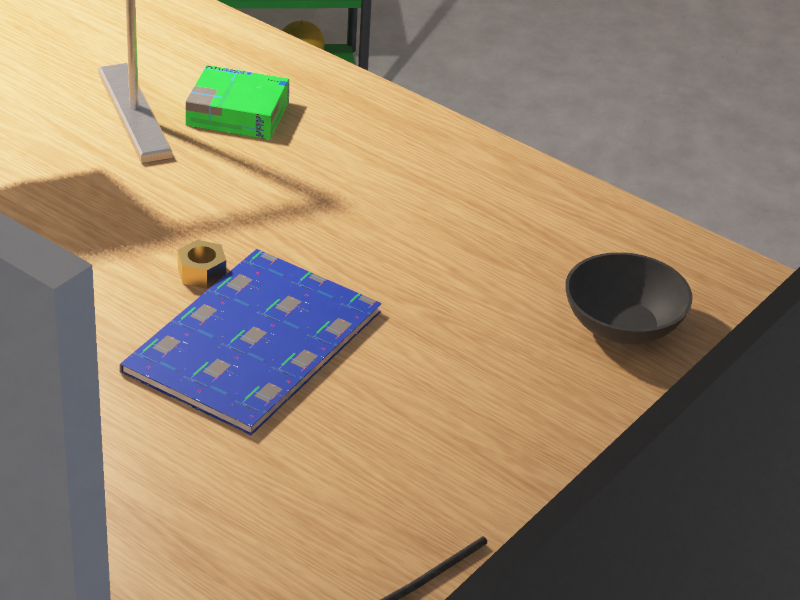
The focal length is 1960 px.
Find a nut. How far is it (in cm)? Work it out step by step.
Position in the image: (201, 263)
Edges: (178, 264), (225, 264)
Size in pixels = 225 - 178 = 47 px
Real size: about 4.0 cm
Distance = focal length * real size / size in pixels = 1960 * 4.0 / 47 = 166.8 cm
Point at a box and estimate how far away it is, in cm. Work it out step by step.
Position in the image: (237, 102)
Edges: (190, 94), (284, 109)
Size in pixels = sqrt((284 - 190)^2 + (109 - 94)^2) = 95 px
Real size: about 9.1 cm
Distance = focal length * real size / size in pixels = 1960 * 9.1 / 95 = 187.7 cm
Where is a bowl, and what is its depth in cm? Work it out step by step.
Position in the image: (627, 297)
Edges: (567, 298), (691, 298)
Size in pixels = 691 - 567 = 124 px
Real size: about 10.5 cm
Distance = focal length * real size / size in pixels = 1960 * 10.5 / 124 = 166.0 cm
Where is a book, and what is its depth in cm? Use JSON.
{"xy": [251, 340], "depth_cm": 161.7}
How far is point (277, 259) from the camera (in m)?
1.71
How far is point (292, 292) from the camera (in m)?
1.67
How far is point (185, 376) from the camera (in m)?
1.58
